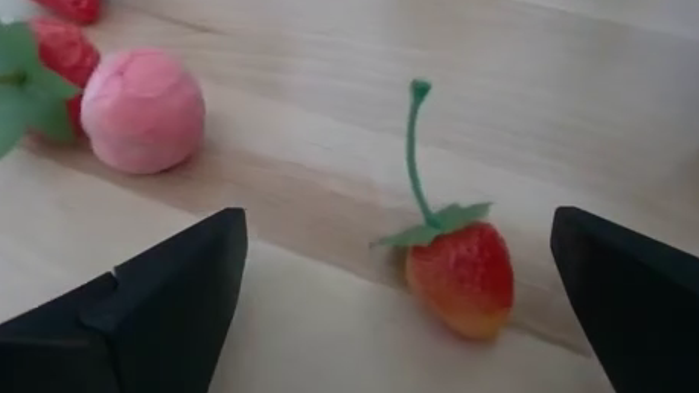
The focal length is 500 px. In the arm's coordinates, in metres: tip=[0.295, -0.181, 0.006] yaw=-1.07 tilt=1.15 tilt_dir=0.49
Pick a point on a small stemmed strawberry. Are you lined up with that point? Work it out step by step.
Small stemmed strawberry: pixel (460, 279)
Where the gripper would land if lowered vertically: (403, 242)
Gap right in the picture ≈ 0.011 m
Gap up in the picture ≈ -0.011 m
Picture right, in the arm's axes = (cos(yaw), sin(yaw)) = (cos(-1.07), sin(-1.07)) = (0.480, -0.877)
Picture up, in the arm's axes = (-sin(yaw), cos(yaw)) = (0.877, 0.480)
Move = gap right × picture right + gap up × picture up = 0.011 × (0.480, -0.877) + (-0.011) × (0.877, 0.480) = (-0.004, -0.015) m
Target = tip + move = (0.295, -0.181) + (-0.004, -0.015) = (0.291, -0.196) m
Length of the move = √((-0.004)² + (-0.015)²) = 0.016 m
Lined up (within 0.02 m)? 0.016 < 0.02, so yes
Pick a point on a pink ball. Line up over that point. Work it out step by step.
Pink ball: pixel (142, 110)
Where the gripper would land if lowered vertically: (403, 242)
Gap right in the picture ≈ -0.065 m
Gap up in the picture ≈ 0.030 m
Picture right, in the arm's axes = (cos(yaw), sin(yaw)) = (cos(-1.07), sin(-1.07)) = (0.480, -0.877)
Picture up, in the arm's axes = (-sin(yaw), cos(yaw)) = (0.877, 0.480)
Move = gap right × picture right + gap up × picture up = -0.065 × (0.480, -0.877) + 0.030 × (0.877, 0.480) = (-0.005, 0.071) m
Target = tip + move = (0.295, -0.181) + (-0.005, 0.071) = (0.290, -0.110) m
Length of the move = √((-0.005)² + 0.071²) = 0.071 m
Lined up before the move (within 0.02 m)? 0.071 ≥ 0.02, so no
